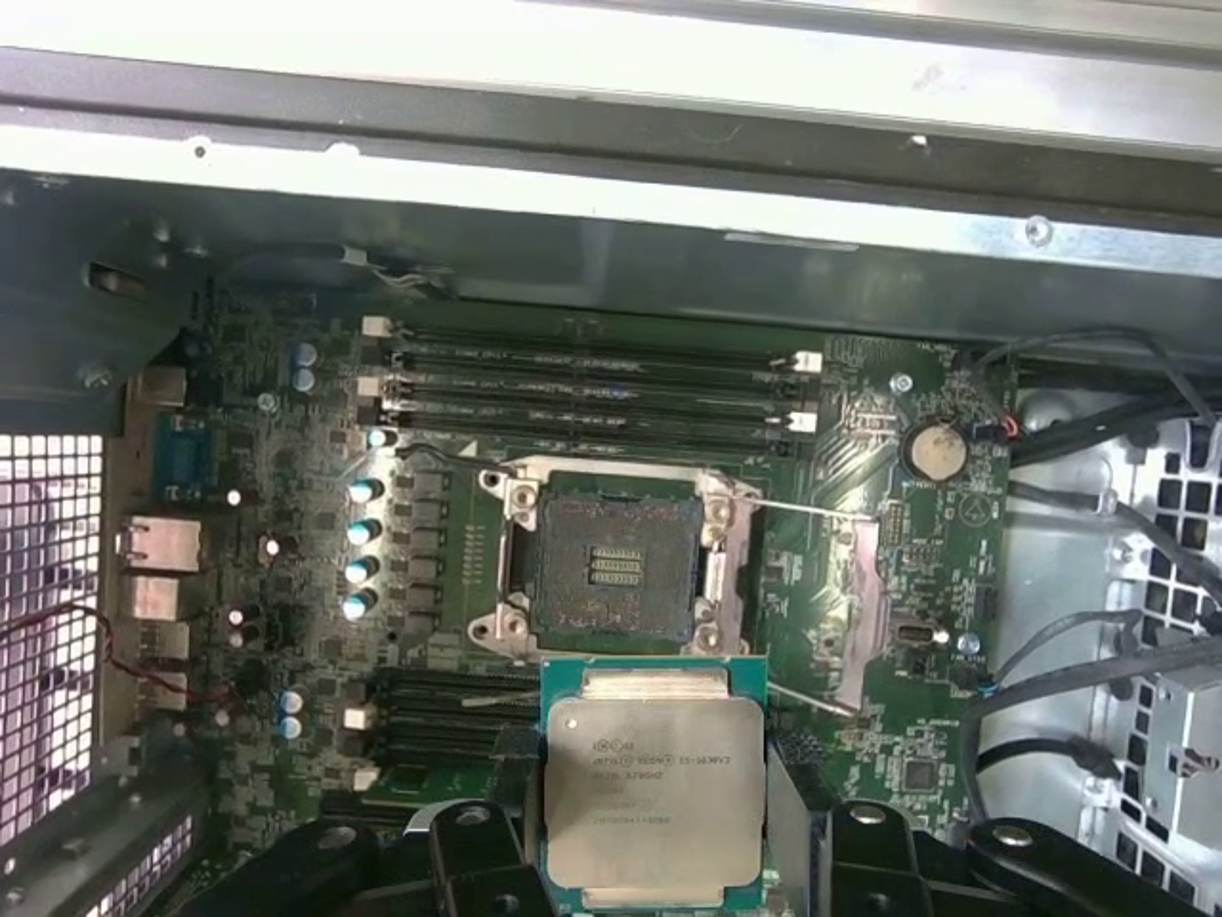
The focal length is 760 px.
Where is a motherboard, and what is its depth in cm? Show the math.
Position in the image: (451, 495)
Edge pixels: (197, 578), (994, 587)
Size in pixels = sqrt((994 - 197)^2 + (587 - 578)^2) = 797 px
Real size: about 28.8 cm
Distance from the camera = focal length * real size / size in pixels = 760 * 28.8 / 797 = 27.5 cm
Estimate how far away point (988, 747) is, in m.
0.299
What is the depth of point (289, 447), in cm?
27.4
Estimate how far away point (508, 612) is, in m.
0.274
